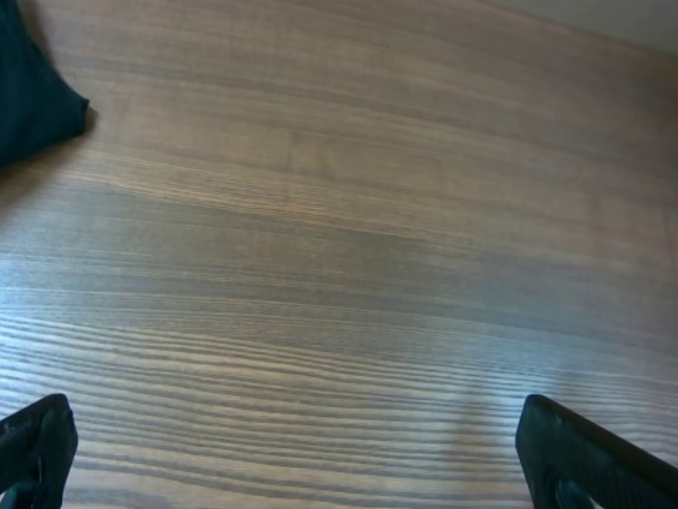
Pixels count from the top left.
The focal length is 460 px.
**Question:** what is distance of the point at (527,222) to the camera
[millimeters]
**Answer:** 527 mm from the camera.

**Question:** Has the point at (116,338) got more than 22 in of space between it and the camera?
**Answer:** no

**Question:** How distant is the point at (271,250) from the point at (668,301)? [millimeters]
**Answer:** Straight line: 462 mm.

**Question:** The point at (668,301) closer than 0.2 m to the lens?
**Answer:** no

